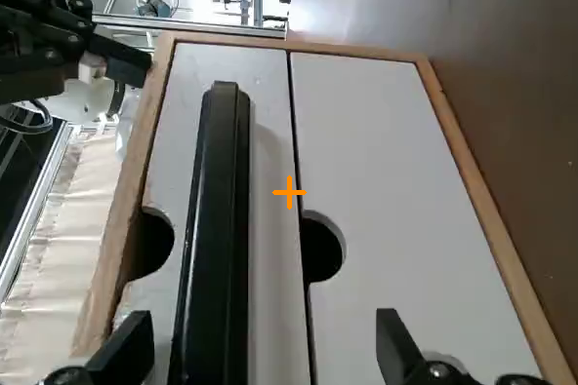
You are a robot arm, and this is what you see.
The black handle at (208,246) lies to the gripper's left.
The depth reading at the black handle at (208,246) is 146 millimeters.
